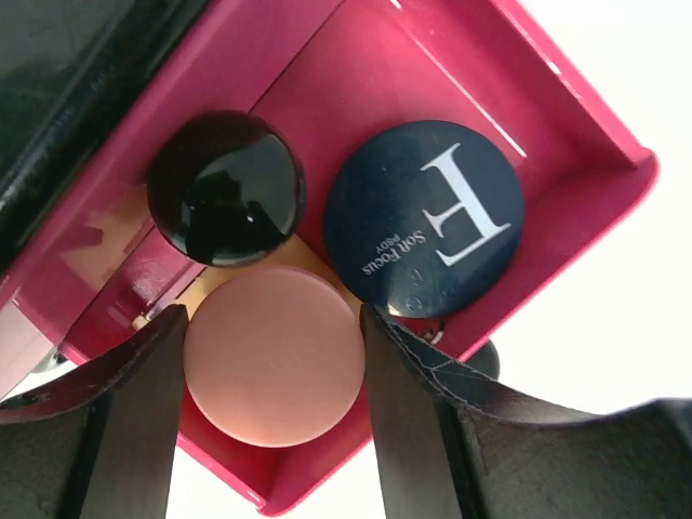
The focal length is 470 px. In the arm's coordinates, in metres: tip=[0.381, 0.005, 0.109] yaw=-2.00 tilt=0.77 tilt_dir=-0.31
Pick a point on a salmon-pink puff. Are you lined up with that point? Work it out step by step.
Salmon-pink puff: at (274, 373)
Going straight down, the gripper lands at: (273, 313)
Offset right in the picture ≈ 0.001 m
Offset up in the picture ≈ -0.013 m
Picture right, in the arm's axes = (cos(yaw), sin(yaw)) = (cos(-2.00), sin(-2.00)) = (-0.416, -0.909)
Picture up, in the arm's axes = (-sin(yaw), cos(yaw)) = (0.909, -0.416)
Move = offset right × picture right + offset up × picture up = 0.001 × (-0.416, -0.909) + (-0.013) × (0.909, -0.416) = (-0.012, 0.004) m
Target = tip + move = (0.381, 0.005) + (-0.012, 0.004) = (0.369, 0.009) m
Length of the move = √((-0.012)² + 0.004²) = 0.013 m
Lined up (within 0.02 m)? 0.013 < 0.02, so yes
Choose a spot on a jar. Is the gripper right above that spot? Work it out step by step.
Jar: at (225, 202)
Going straight down, the gripper lands at: (273, 313)
Offset right in the picture ≈ -0.001 m
Offset up in the picture ≈ 0.035 m
Picture right, in the arm's axes = (cos(yaw), sin(yaw)) = (cos(-2.00), sin(-2.00)) = (-0.416, -0.909)
Picture up, in the arm's axes = (-sin(yaw), cos(yaw)) = (0.909, -0.416)
Move = offset right × picture right + offset up × picture up = -0.001 × (-0.416, -0.909) + 0.035 × (0.909, -0.416) = (0.032, -0.014) m
Target = tip + move = (0.381, 0.005) + (0.032, -0.014) = (0.413, -0.009) m
Length of the move = √(0.032² + (-0.014)²) = 0.035 m
Lined up (within 0.02 m)? 0.035 ≥ 0.02, so no
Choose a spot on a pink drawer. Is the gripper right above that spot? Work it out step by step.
Pink drawer: at (385, 65)
Going straight down, the gripper lands at: (273, 313)
Offset right in the picture ≈ 0.034 m
Offset up in the picture ≈ 0.082 m
Picture right, in the arm's axes = (cos(yaw), sin(yaw)) = (cos(-2.00), sin(-2.00)) = (-0.416, -0.909)
Picture up, in the arm's axes = (-sin(yaw), cos(yaw)) = (0.909, -0.416)
Move = offset right × picture right + offset up × picture up = 0.034 × (-0.416, -0.909) + 0.082 × (0.909, -0.416) = (0.060, -0.065) m
Target = tip + move = (0.381, 0.005) + (0.060, -0.065) = (0.441, -0.060) m
Length of the move = √(0.060² + (-0.065)²) = 0.088 m
Lined up (within 0.02 m)? 0.088 ≥ 0.02, so no
